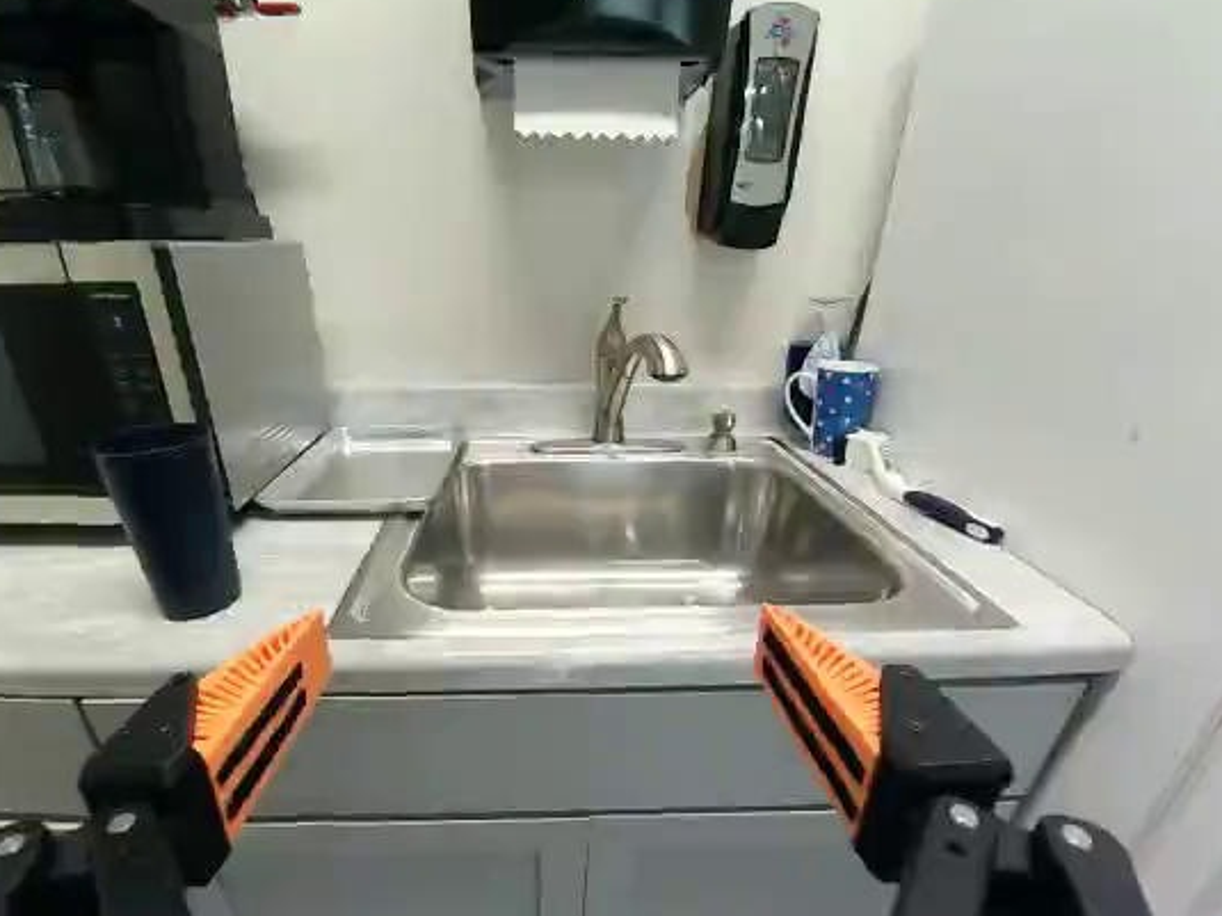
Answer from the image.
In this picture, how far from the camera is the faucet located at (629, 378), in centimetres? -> 83.6 centimetres
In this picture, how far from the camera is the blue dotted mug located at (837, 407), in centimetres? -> 84.5 centimetres
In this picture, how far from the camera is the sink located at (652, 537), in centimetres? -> 92.3 centimetres
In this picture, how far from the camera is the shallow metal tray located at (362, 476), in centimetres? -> 80.8 centimetres
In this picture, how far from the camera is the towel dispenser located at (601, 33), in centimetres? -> 60.3 centimetres
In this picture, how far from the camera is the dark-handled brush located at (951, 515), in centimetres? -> 65.9 centimetres
